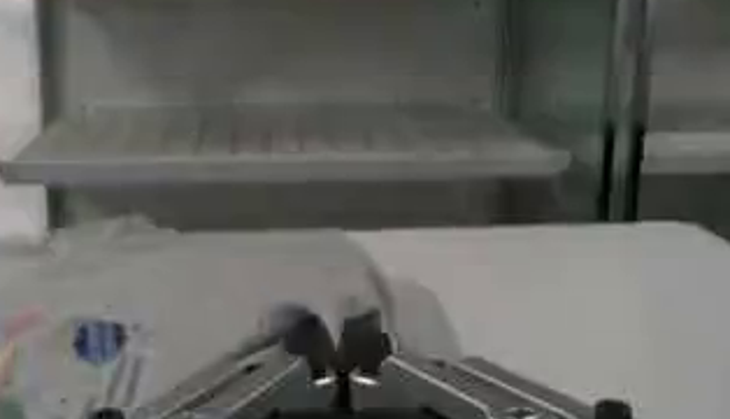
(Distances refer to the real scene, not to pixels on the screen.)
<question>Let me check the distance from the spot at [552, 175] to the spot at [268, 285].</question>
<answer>around 0.800 m</answer>
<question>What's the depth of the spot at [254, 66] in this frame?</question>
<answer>around 1.519 m</answer>
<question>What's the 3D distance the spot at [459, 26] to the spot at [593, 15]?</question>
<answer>around 0.406 m</answer>
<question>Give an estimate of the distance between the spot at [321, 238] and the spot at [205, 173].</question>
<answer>around 0.567 m</answer>
